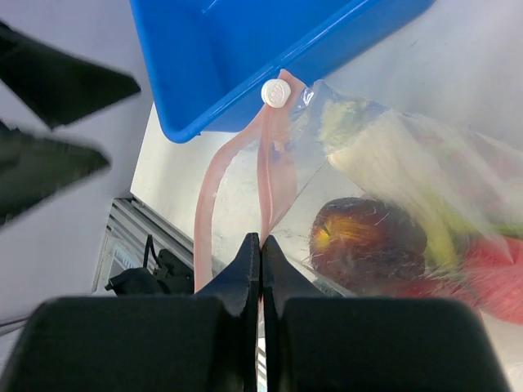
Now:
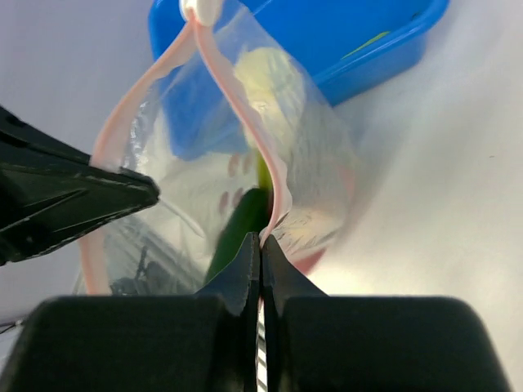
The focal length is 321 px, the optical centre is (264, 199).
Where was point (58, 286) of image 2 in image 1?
[78, 277]
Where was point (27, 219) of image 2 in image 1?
moved
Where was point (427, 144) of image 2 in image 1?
[446, 102]
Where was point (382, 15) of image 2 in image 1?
out of view
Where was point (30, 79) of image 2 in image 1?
hidden
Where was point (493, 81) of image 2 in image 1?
out of view
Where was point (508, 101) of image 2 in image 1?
out of view
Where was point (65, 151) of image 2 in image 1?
moved
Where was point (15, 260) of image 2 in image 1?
moved
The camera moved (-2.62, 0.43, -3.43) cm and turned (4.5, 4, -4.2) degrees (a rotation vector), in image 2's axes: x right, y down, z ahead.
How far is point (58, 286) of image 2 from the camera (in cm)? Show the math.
Match in image 1: (78, 277)
Lens distortion: small
Corrected for the turn = (78, 277) rotated by (-4.5, -4, 4.2) degrees = (36, 293)
Parallax in x = 36 − 58 = -22 px
Pixels from centre = 36 − 264 = -228 px
Depth = (focal length × move right − pixels from centre × move ahead) ÷ parallax = (321 × (-2.62) − (-228) × (-3.43)) ÷ (-22) = (-841.02 − 782.04) ÷ (-22) = -1623.06 ÷ (-22) = 73.8 cm
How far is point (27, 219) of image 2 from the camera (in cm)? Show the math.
Match in image 1: it moved, so can't triangulate
Estimated depth ≈ 17.0 cm
